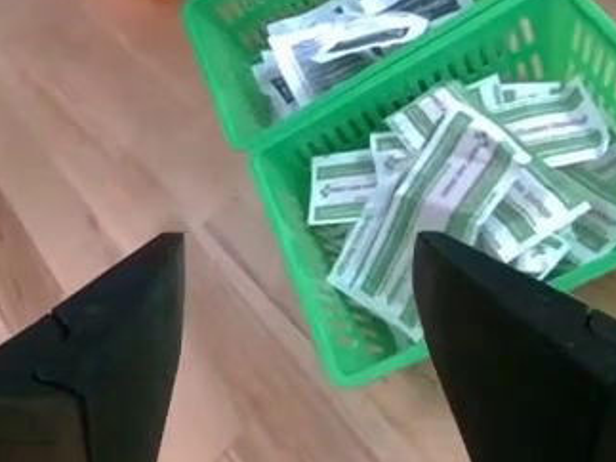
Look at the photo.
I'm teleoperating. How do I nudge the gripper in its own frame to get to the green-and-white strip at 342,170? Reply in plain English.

It's 3.0 cm to the right, 5.0 cm down and 15.7 cm forward in the gripper's frame.

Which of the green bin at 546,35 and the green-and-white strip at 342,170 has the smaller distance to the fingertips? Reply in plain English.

Closer one's the green-and-white strip.

